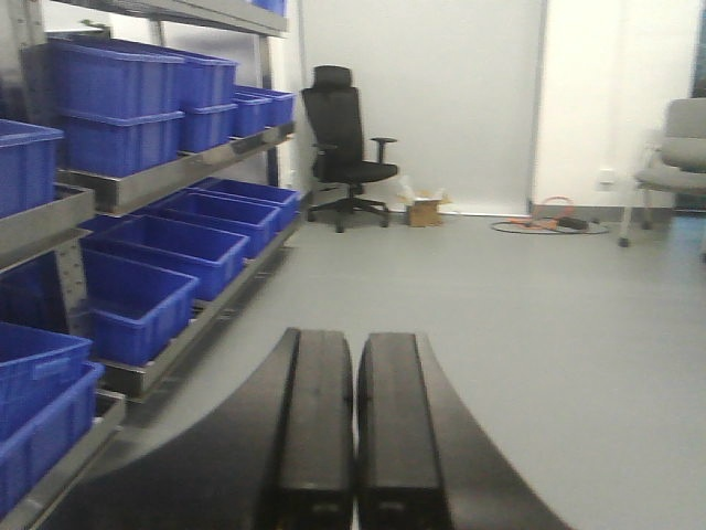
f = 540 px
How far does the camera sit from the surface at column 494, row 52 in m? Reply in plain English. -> It's roughly 3.83 meters from the lens.
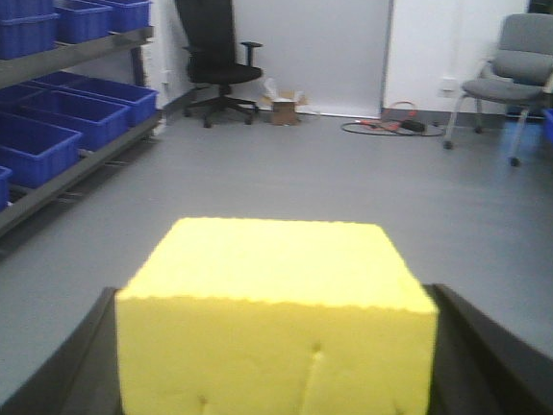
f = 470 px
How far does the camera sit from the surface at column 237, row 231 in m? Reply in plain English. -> It's roughly 0.10 meters from the lens.
